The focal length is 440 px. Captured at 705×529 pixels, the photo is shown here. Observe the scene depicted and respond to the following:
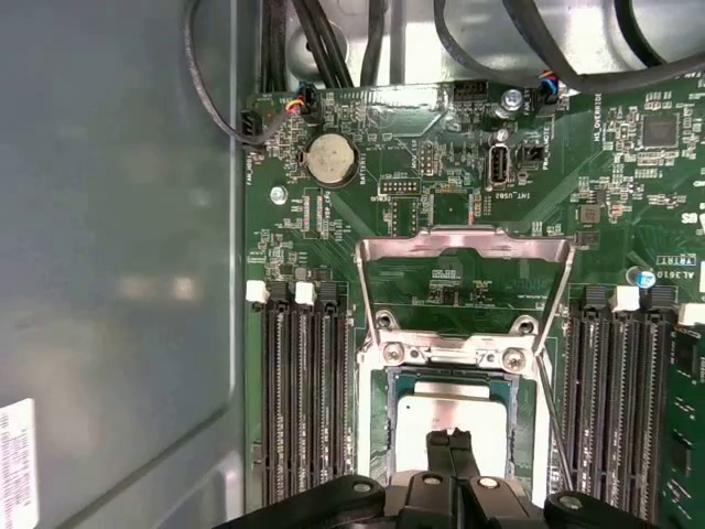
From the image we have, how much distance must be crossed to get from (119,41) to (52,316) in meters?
0.077

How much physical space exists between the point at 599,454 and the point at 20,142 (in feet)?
0.677

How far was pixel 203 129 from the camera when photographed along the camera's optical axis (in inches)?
6.41

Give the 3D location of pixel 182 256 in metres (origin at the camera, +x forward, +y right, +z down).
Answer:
(0.153, -0.059, -0.006)

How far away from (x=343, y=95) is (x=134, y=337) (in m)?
0.122

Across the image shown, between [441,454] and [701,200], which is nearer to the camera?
[441,454]

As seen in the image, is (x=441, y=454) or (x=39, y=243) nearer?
(x=39, y=243)

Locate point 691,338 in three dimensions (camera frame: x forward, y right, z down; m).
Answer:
(0.142, 0.112, 0.022)

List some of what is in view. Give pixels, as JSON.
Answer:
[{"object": "cpu cover", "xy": [463, 236]}]

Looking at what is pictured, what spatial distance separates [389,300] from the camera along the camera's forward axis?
0.592 ft

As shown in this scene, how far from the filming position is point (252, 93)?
0.197 m

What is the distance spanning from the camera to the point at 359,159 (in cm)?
18.0

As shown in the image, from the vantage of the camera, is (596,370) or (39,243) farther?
(596,370)

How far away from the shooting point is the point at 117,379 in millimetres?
122

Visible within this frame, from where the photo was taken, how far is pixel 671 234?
0.159 m

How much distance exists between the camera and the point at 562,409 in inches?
6.62

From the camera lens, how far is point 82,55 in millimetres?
108

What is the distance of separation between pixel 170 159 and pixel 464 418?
14.2cm
